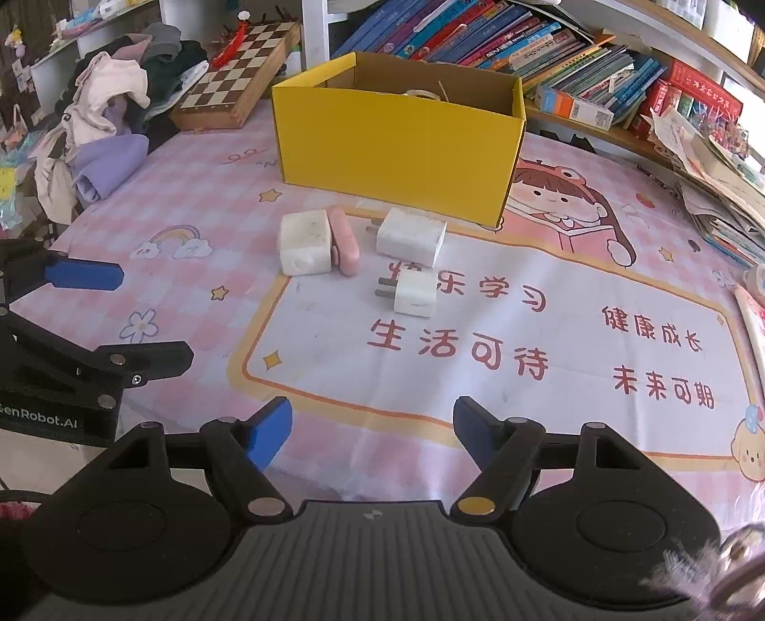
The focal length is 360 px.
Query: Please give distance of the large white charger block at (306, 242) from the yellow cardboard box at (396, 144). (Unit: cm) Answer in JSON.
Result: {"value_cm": 12.8}
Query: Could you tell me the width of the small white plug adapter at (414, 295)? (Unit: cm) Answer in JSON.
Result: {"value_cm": 3.2}
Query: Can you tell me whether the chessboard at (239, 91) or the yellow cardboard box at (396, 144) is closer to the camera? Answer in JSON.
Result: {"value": "yellow cardboard box"}
